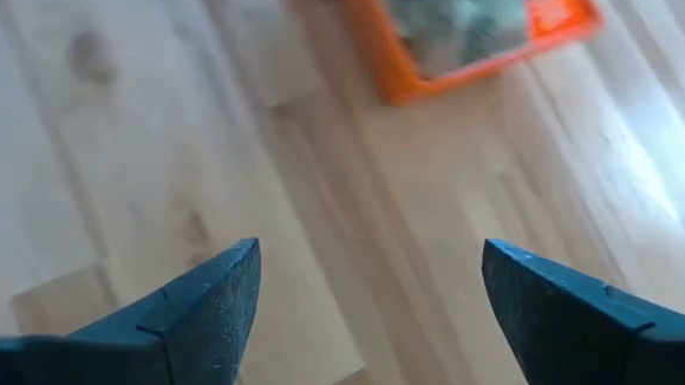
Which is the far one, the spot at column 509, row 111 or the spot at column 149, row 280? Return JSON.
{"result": "spot at column 509, row 111"}
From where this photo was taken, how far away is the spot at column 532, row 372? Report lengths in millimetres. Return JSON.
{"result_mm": 86}
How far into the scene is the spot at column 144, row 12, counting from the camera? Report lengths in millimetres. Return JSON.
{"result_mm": 207}
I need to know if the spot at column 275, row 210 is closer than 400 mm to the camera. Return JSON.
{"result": true}
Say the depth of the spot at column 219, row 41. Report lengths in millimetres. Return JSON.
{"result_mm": 212}
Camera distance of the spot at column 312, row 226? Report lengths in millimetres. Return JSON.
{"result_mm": 202}
